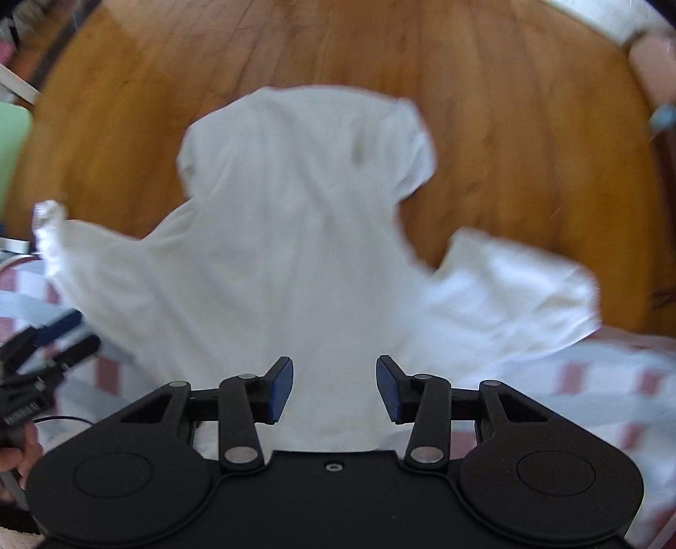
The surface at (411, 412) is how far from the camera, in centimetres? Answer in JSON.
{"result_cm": 9.5}
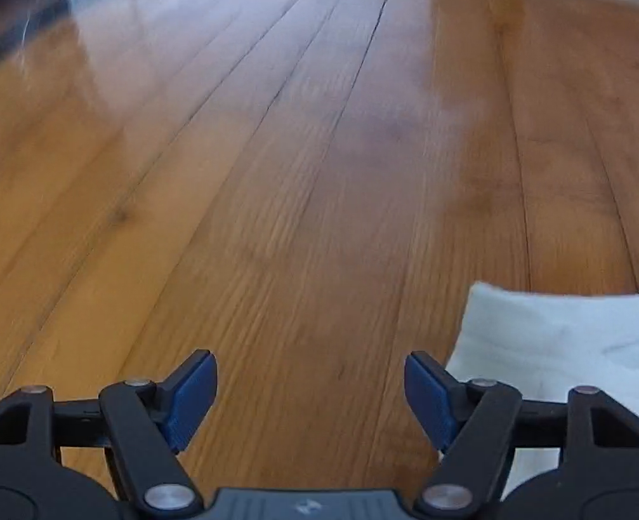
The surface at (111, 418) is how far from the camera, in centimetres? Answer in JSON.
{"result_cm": 8.3}
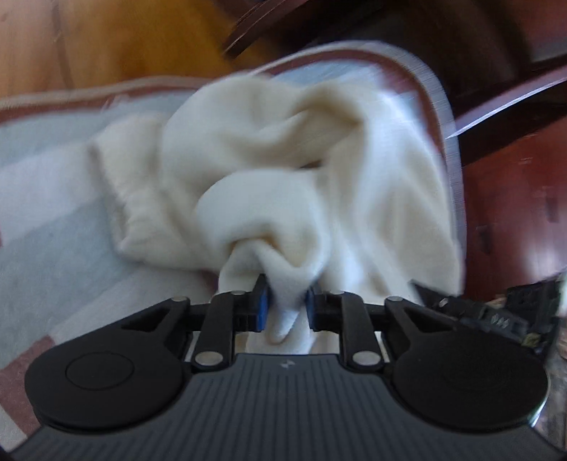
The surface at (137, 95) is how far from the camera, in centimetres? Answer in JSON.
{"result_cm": 21.7}
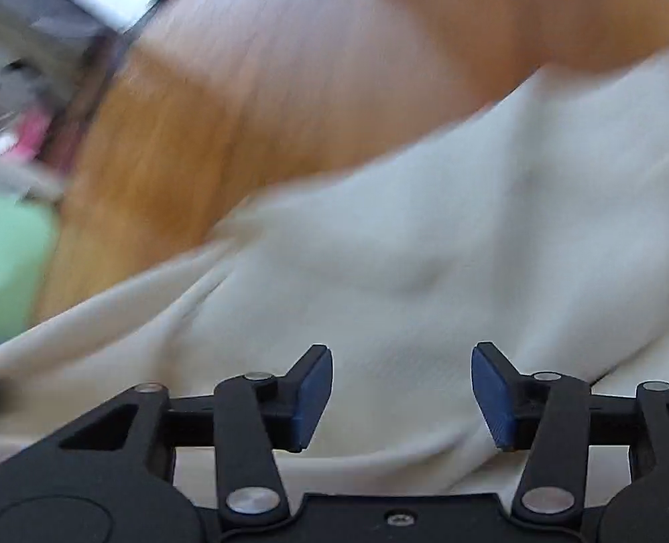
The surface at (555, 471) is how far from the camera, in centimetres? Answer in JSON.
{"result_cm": 6.2}
